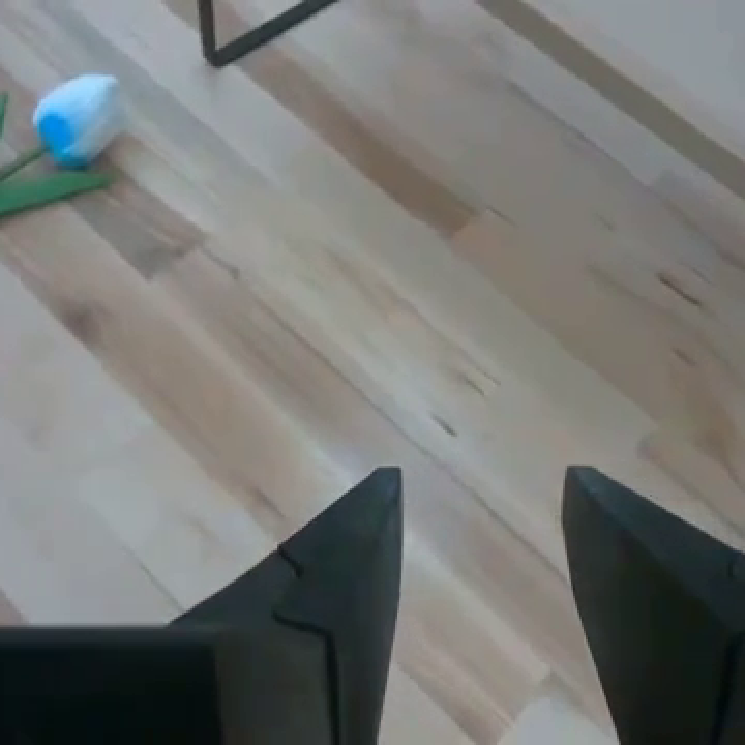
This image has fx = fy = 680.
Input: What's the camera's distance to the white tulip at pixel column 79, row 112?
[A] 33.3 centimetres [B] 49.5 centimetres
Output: A
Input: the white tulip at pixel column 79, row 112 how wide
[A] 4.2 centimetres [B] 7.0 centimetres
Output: A
